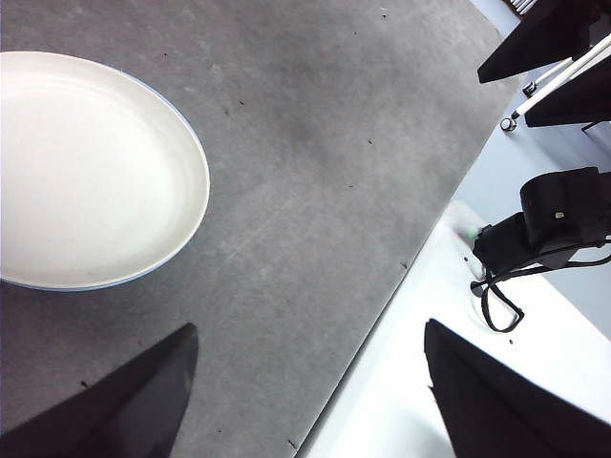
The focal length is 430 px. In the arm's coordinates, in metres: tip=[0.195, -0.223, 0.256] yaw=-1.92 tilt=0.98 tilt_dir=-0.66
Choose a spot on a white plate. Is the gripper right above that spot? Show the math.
White plate: pixel (91, 172)
Where the gripper would land: (176, 431)
Offset right in the picture ≈ -0.098 m
Offset up in the picture ≈ 0.175 m
Picture right, in the arm's axes = (cos(yaw), sin(yaw)) = (cos(-1.92), sin(-1.92)) = (-0.342, -0.940)
Picture up, in the arm's axes = (-sin(yaw), cos(yaw)) = (0.940, -0.342)
Move = offset right × picture right + offset up × picture up = -0.098 × (-0.342, -0.940) + 0.175 × (0.940, -0.342) = (0.198, 0.032) m
Target = tip + move = (0.195, -0.223) + (0.198, 0.032) = (0.393, -0.191) m
Length of the move = √(0.198² + 0.032²) = 0.201 m
Lined up (within 0.02 m)? 0.201 ≥ 0.02, so no
